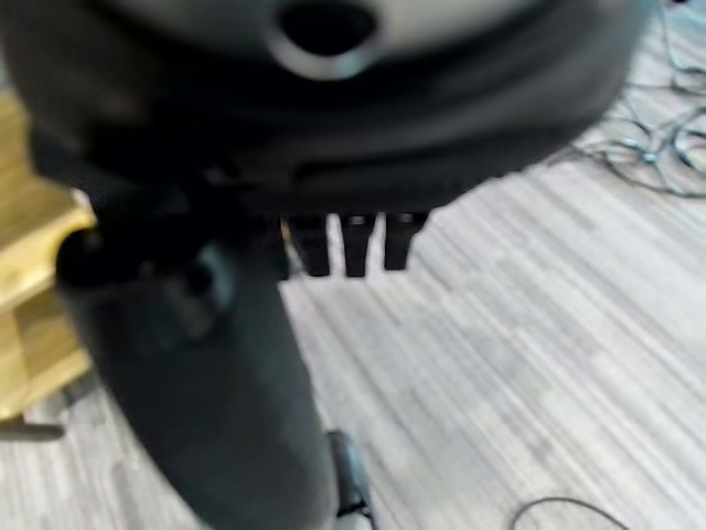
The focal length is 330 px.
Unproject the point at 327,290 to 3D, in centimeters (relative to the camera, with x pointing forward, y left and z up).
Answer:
(64.3, 4.7, -2.9)

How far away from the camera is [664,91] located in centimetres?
72.9

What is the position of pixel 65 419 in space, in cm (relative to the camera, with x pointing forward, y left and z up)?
(59.2, 51.3, -25.8)

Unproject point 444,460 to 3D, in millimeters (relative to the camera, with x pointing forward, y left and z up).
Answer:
(495, -139, -277)

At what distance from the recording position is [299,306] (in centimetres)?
63.6

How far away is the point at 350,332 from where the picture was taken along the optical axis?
0.599 m

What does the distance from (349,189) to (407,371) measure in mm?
534

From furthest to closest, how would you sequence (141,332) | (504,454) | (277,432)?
1. (504,454)
2. (277,432)
3. (141,332)

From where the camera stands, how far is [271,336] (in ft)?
0.255

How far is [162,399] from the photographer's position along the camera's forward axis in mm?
65

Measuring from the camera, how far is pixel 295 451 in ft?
0.293

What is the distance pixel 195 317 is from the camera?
6.1 centimetres

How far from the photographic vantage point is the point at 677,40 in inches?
31.05

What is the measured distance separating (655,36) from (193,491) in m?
1.257

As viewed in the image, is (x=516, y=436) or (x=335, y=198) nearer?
(x=335, y=198)

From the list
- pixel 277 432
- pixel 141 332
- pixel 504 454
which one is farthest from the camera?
pixel 504 454

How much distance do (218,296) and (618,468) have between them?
0.633m

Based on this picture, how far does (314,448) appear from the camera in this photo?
9.7 centimetres

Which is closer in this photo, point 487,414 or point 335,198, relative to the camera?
point 335,198

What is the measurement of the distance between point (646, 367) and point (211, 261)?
27.00 inches

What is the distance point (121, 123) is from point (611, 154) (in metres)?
0.886

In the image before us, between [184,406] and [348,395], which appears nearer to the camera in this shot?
[184,406]

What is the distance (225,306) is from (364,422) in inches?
20.51
